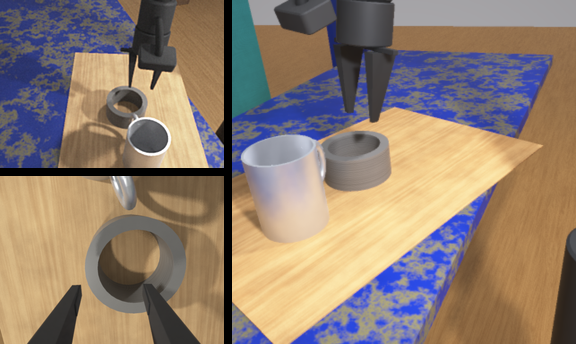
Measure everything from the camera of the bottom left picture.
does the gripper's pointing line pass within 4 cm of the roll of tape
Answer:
nope
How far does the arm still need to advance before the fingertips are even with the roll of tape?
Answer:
~6.9 cm
